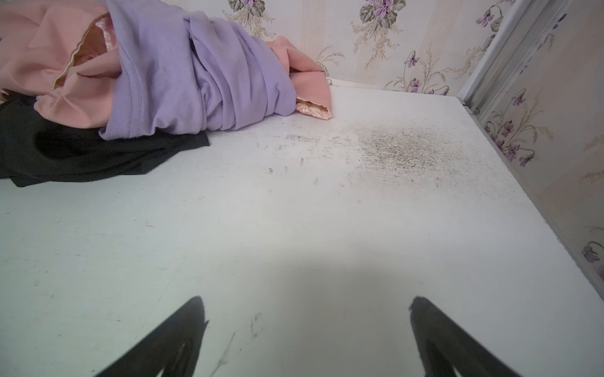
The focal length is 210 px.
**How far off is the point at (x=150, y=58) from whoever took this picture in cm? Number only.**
22.3

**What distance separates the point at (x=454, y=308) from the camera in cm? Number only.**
16.6

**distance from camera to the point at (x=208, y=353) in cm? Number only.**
14.2

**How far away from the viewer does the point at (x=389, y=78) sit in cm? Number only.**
40.9

